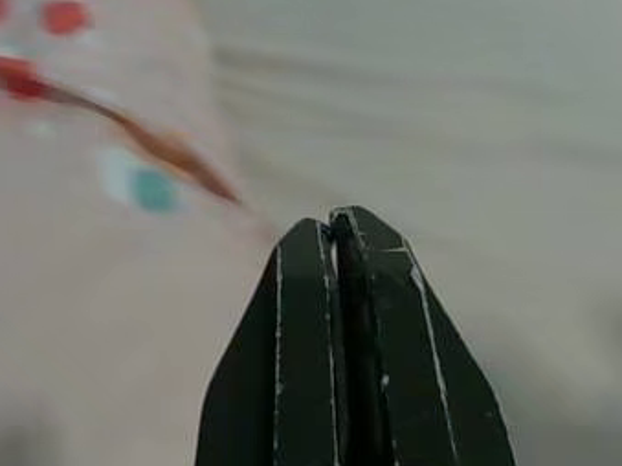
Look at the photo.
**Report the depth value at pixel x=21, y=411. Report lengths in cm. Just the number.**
24.7

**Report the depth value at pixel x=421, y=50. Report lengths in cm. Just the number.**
53.4

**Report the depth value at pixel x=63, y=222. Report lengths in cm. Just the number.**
29.8

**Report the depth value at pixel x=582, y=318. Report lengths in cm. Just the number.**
42.1

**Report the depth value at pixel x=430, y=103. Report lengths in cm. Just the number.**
50.5

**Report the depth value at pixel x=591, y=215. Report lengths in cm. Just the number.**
46.1

